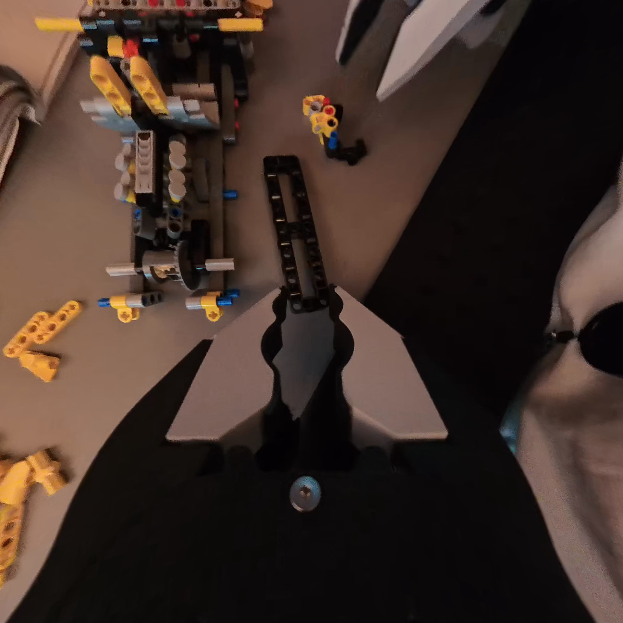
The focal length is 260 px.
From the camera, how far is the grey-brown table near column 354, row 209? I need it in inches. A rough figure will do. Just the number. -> 7
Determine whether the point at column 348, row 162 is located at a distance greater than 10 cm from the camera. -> yes
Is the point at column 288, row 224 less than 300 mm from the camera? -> yes
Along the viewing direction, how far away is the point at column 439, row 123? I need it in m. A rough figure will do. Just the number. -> 0.19
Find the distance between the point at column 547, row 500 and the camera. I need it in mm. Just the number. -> 132
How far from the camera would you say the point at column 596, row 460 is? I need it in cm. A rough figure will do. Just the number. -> 11
